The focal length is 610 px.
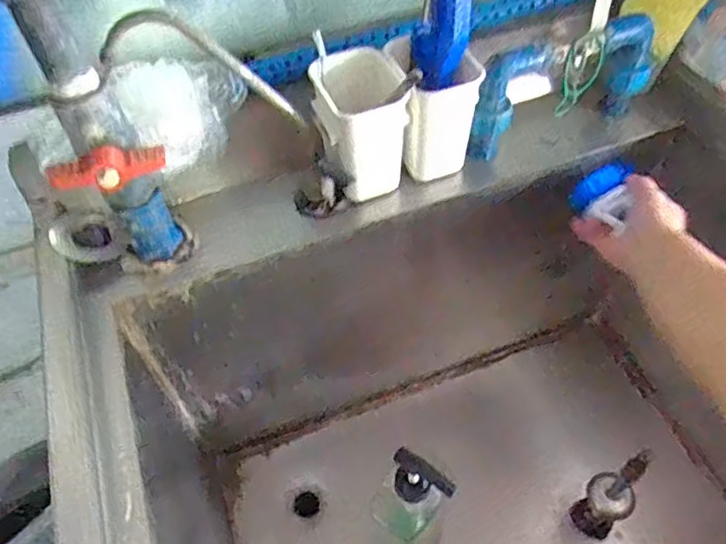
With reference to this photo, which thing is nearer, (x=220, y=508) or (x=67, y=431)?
(x=67, y=431)

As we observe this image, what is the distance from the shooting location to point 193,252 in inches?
22.94

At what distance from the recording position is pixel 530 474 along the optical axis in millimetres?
853

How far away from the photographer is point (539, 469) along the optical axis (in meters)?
0.87

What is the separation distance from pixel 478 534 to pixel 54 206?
0.64 meters

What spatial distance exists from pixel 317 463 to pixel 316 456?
0.034ft

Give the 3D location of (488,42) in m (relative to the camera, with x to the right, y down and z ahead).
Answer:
(0.139, -0.253, 0.674)

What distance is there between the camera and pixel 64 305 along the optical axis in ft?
1.67

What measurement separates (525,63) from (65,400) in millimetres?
485

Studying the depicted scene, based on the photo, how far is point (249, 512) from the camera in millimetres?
817

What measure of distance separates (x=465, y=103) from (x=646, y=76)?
21.7 centimetres

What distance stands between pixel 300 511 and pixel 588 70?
649 mm

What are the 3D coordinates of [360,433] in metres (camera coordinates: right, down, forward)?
(-0.003, 0.228, 0.865)

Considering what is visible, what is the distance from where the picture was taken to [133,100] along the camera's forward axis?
522mm

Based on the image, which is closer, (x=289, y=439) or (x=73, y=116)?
(x=73, y=116)

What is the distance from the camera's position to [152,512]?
457 mm

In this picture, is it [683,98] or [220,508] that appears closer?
[683,98]

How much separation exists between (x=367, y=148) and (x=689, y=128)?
365mm

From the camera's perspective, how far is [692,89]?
662mm

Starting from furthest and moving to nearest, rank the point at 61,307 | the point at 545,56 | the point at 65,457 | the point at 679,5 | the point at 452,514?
the point at 452,514, the point at 679,5, the point at 545,56, the point at 61,307, the point at 65,457

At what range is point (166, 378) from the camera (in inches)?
26.29

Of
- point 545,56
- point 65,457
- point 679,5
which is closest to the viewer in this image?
point 65,457

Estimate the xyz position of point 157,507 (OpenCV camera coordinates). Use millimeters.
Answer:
(-159, 182, 472)
